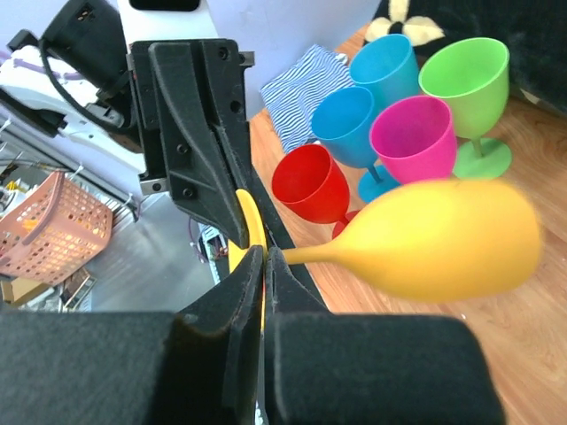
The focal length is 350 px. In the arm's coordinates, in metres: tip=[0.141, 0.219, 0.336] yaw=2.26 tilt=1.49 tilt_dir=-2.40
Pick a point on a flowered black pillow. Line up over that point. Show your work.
Flowered black pillow: pixel (530, 27)
Going straight down, the gripper lands at: (424, 374)
Error right in the picture ≈ 0.202 m
Error up in the picture ≈ 0.287 m
Picture right, in the arm's axes = (cos(yaw), sin(yaw)) = (cos(2.26), sin(2.26)) = (-0.636, 0.772)
Picture up, in the arm's axes = (-sin(yaw), cos(yaw)) = (-0.772, -0.636)
Move = error right × picture right + error up × picture up = 0.202 × (-0.636, 0.772) + 0.287 × (-0.772, -0.636) = (-0.350, -0.027) m
New position = tip + move = (0.141, 0.219) + (-0.350, -0.027) = (-0.209, 0.192) m
Length of the move = √((-0.350)² + (-0.027)²) = 0.351 m
Lined up before moving (within 0.02 m)? 0.351 ≥ 0.02, so no
